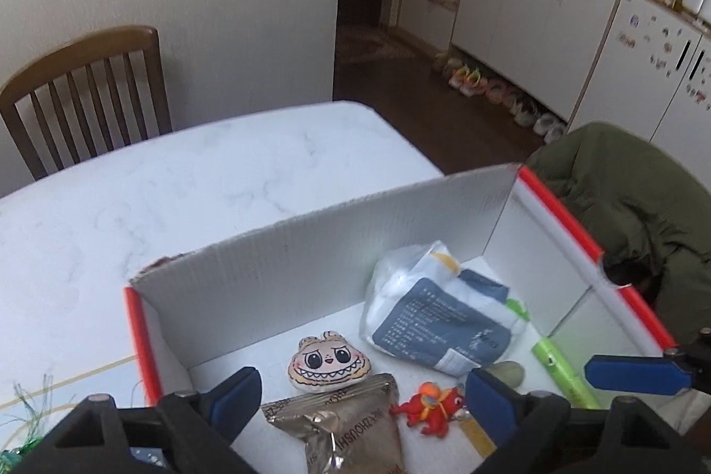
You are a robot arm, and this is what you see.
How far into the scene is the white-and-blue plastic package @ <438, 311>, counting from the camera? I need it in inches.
I'd estimate 10.3 inches.
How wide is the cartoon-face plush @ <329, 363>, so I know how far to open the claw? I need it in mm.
Around 51 millimetres, I'd say.
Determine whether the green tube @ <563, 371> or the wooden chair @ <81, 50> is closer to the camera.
The green tube.
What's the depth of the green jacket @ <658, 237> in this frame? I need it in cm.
Close to 51.9 centimetres.
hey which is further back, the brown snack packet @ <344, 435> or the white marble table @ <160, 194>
That would be the white marble table.
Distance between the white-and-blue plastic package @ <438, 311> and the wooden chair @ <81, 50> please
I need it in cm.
Around 100.2 centimetres.
